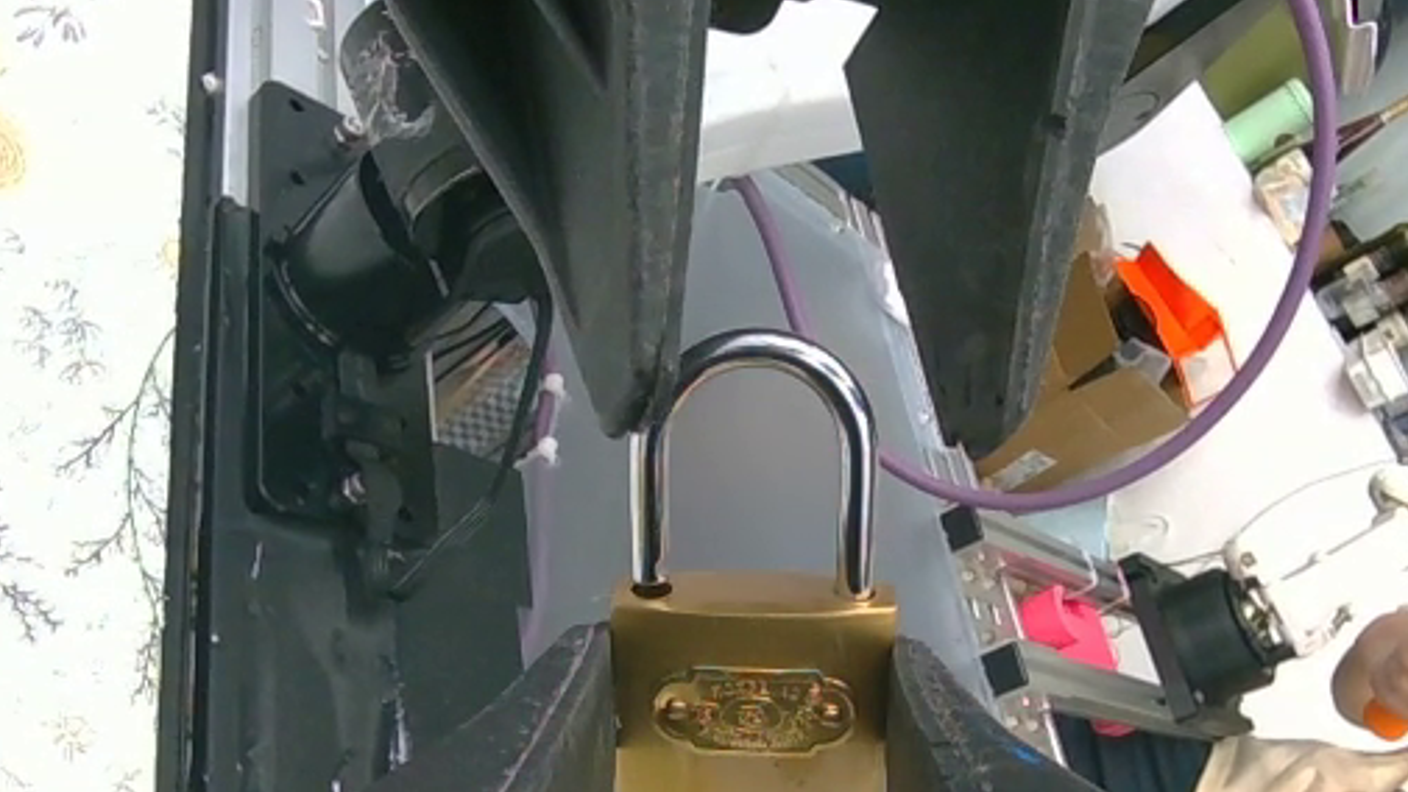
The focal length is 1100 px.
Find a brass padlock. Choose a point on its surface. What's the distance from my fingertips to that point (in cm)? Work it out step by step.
Where the fingertips would meet: pixel (751, 655), depth ≈ 14.9 cm
Brass padlock: pixel (748, 673), depth ≈ 13.9 cm
Forward = object depth - fingertip depth = 13.9 - 14.9 = -1.0 cm
Right of the fingertips ≈ 0.0 cm
Down from the fingertips ≈ 0.1 cm
Straight-line distance = √(forward² + right² + down²) = √((-1.0)² + 0.0² + 0.1²) = 1.0 cm
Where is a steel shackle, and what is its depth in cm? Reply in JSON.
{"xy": [748, 347], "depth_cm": 14.0}
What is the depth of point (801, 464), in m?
0.652
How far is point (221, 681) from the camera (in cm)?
32.6
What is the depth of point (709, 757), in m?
0.144
